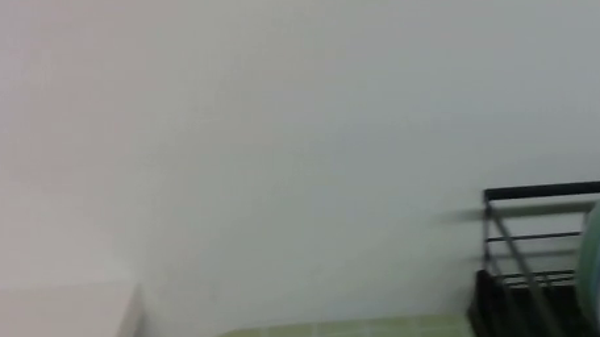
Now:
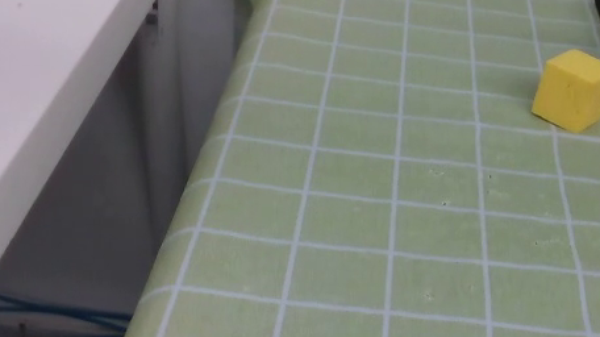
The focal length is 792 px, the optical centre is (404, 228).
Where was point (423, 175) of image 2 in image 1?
out of view
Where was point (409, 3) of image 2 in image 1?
out of view
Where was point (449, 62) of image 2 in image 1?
out of view
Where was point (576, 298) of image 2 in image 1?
out of view
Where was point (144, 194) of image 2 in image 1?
out of view
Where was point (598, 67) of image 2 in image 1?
out of view
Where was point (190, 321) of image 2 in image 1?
out of view
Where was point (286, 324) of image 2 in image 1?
out of view
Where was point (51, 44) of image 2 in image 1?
out of view
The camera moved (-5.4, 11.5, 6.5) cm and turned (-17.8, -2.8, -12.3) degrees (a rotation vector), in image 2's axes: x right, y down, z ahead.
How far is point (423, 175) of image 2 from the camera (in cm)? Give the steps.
In image 1: out of view, so can't triangulate
Depth ≈ 45.9 cm
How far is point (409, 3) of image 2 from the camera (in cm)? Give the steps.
In image 1: out of view, so can't triangulate
Depth ≈ 63.9 cm
